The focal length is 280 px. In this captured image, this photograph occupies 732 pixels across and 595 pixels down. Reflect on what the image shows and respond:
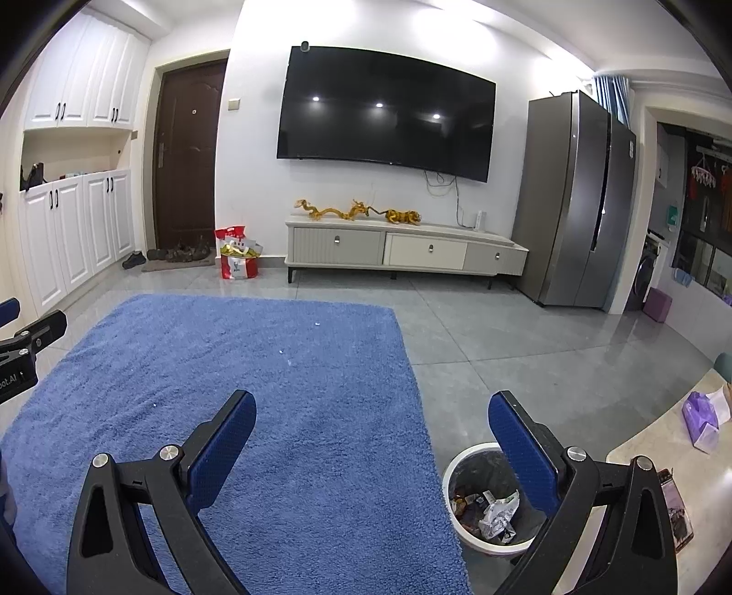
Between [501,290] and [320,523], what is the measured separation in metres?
2.24

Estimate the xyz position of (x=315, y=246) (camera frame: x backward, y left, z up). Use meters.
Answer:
(-1.718, 0.351, 0.415)

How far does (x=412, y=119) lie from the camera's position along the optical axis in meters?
1.62

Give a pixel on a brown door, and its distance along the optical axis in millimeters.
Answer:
(185, 156), 1965 millimeters

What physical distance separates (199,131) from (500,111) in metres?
2.68

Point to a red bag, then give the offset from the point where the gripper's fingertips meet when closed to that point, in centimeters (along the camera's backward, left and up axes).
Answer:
[236, 259], offset (-160.7, 92.0, 39.5)

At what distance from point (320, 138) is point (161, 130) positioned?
1.86 m

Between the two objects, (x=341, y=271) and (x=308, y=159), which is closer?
(x=308, y=159)

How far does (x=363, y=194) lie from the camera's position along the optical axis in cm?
188.5

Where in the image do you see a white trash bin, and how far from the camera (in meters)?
[462, 467], 0.475 meters

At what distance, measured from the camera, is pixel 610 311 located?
1.99 metres

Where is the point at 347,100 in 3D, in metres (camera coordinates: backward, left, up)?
(-1.490, 0.160, 1.415)

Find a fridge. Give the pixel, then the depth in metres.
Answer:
[577, 202], 1.496 metres

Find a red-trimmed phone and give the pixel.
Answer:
(675,508)

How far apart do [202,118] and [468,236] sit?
2.62m

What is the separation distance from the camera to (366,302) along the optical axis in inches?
65.25

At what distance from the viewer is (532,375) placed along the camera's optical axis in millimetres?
1136

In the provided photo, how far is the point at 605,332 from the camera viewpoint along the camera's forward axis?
163.2 centimetres

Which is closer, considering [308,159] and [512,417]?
[512,417]

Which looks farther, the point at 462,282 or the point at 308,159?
the point at 462,282

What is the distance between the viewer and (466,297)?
1.88 m

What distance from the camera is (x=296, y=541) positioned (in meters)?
0.16

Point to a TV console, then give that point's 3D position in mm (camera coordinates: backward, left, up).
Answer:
(403,252), at (-1842, -209, 397)
